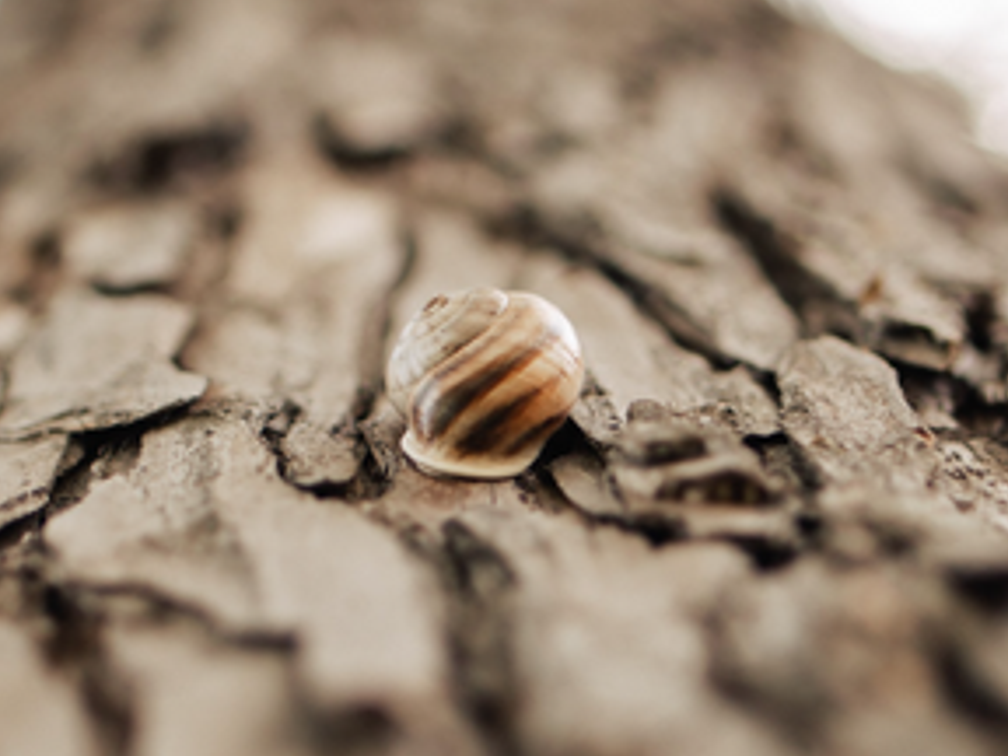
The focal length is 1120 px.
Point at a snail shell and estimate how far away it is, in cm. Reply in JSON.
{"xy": [484, 383], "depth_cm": 11.1}
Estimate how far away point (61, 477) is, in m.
0.11
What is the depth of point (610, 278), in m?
0.14
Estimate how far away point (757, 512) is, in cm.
9.7
